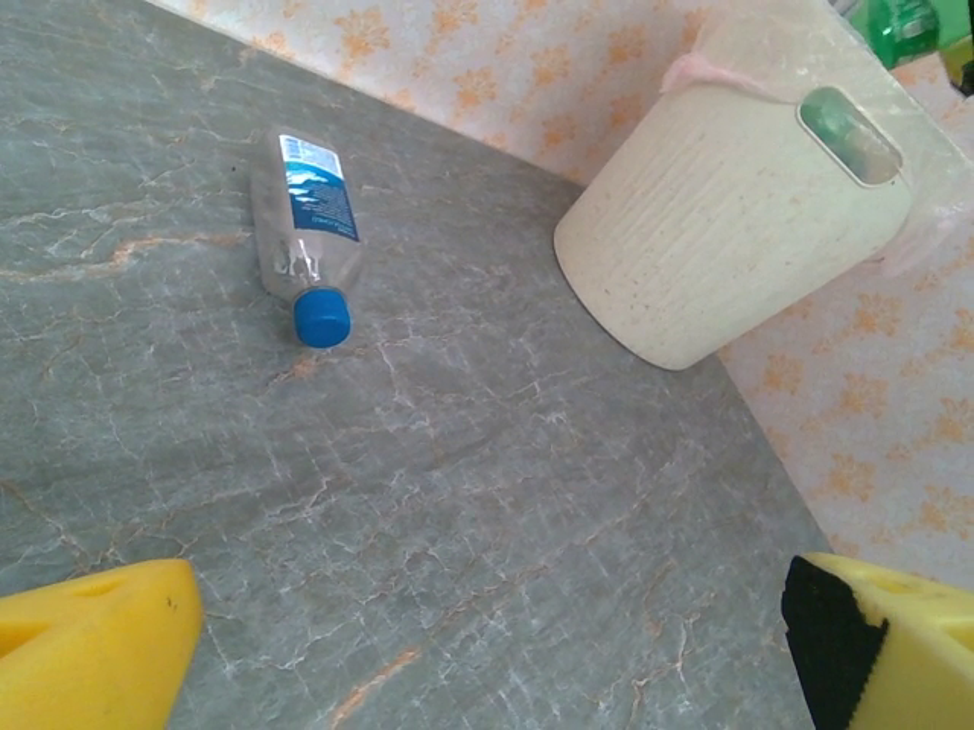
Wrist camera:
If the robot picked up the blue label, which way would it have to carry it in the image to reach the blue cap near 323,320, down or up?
down
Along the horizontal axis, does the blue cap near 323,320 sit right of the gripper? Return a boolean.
false
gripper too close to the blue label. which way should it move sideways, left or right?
right
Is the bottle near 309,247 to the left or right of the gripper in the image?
left
